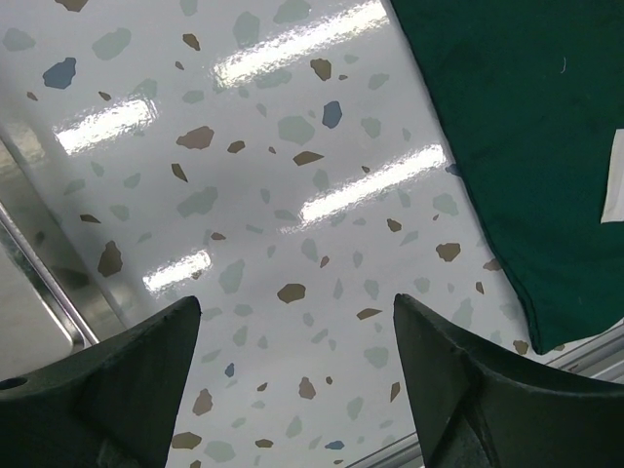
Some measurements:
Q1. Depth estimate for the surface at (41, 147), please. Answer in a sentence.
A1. From where the picture was taken, the surface at (41, 147) is about 7.9 inches away.

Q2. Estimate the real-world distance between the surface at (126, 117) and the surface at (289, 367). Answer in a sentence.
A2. Measured in 3D, the distance from the surface at (126, 117) to the surface at (289, 367) is 7.5 inches.

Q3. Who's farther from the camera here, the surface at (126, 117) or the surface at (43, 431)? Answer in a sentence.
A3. Between the surface at (126, 117) and the surface at (43, 431), the greater distance from the camera belongs to the surface at (126, 117).

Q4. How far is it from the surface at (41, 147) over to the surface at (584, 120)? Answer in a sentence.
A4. Measured point to point, the surface at (41, 147) and the surface at (584, 120) are 13.5 inches apart.

